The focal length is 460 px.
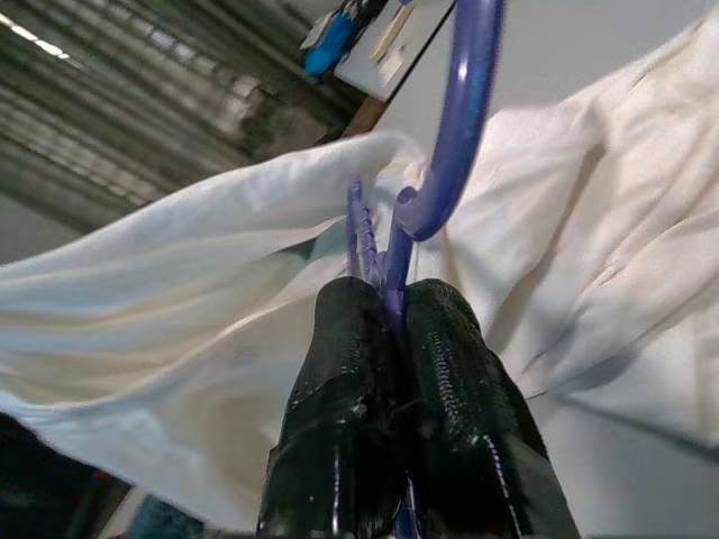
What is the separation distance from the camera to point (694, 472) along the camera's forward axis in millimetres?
166

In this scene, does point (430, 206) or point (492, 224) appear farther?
point (492, 224)

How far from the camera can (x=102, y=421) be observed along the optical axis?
0.710 feet

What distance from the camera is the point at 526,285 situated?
23.6 centimetres

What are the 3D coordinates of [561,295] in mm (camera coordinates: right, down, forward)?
(104, 14, 231)

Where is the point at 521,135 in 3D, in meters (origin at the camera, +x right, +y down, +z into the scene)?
(0.085, -0.069, 0.234)

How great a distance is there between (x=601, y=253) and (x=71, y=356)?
0.862 ft

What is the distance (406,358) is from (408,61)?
2.629 feet

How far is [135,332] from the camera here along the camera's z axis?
228 mm

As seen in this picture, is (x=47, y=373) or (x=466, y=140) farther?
(x=47, y=373)

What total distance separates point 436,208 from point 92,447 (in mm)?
232

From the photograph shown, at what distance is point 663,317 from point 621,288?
0.073 ft

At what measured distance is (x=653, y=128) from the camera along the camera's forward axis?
0.229 meters

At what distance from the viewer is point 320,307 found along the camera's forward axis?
0.081 meters

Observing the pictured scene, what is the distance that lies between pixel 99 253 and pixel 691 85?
303 millimetres

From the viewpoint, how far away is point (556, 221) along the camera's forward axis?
22.4 cm

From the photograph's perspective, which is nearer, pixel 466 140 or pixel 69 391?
pixel 466 140

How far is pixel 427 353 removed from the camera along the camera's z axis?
7.0 cm

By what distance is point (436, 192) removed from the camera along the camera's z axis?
0.205 ft

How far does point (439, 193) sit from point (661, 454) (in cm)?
17.8

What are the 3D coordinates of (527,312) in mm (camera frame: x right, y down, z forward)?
(91, 24, 243)
